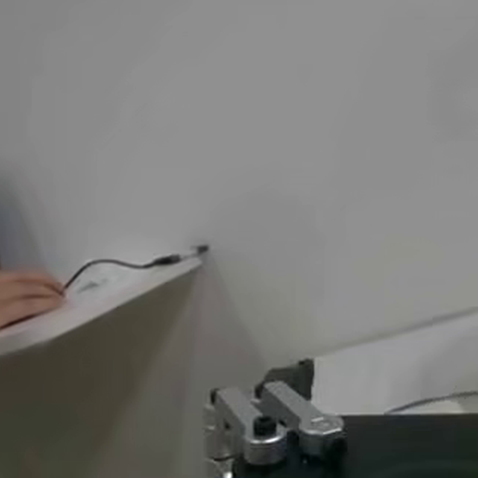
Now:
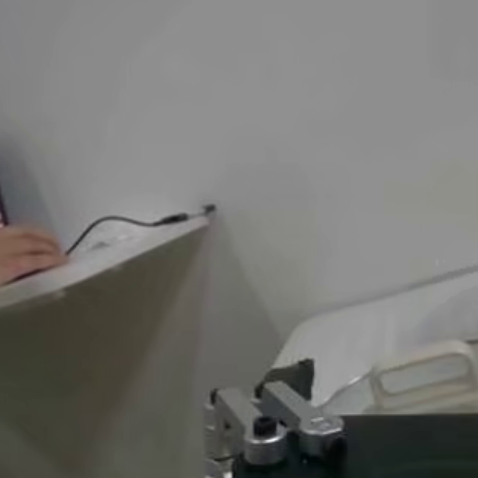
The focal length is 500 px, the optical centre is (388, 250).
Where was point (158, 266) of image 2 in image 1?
[150, 306]
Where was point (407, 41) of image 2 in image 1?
[402, 86]
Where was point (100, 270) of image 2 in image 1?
[89, 319]
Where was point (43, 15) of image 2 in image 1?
[41, 58]
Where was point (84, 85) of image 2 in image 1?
[80, 126]
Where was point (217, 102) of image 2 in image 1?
[213, 143]
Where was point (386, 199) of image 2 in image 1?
[380, 241]
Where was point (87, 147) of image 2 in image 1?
[81, 187]
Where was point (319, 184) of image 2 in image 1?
[313, 225]
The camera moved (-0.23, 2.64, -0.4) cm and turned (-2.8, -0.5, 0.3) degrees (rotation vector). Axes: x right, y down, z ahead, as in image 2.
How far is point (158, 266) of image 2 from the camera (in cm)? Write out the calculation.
Same point in image 1: (150, 306)
Lens distortion: small
With the camera's turn undone = (150, 306) rotated by (2.8, 0.5, -0.3) degrees = (157, 282)
Shift in y = 282 − 266 = 16 px
Pixels from centre = 282 − 250 = 32 px
Depth = (focal length × move down − pixels from centre × move ahead) / shift = (500 × 2.64 − 32 × (-0.4)) / 16 = (1320 − (-12.8)) / 16 = 1332.8 / 16 = 83.3 cm
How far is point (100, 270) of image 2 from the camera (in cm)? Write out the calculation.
Same point in image 1: (89, 319)
Lens distortion: small
With the camera's turn undone = (89, 319) rotated by (2.8, 0.5, -0.3) degrees = (97, 295)
Shift in y = 295 − 270 = 25 px
Pixels from centre = 295 − 250 = 45 px
Depth = (focal length × move down − pixels from centre × move ahead) / shift = (500 × 2.64 − 45 × (-0.4)) / 25 = (1320 − (-18)) / 25 = 1338 / 25 = 53.5 cm
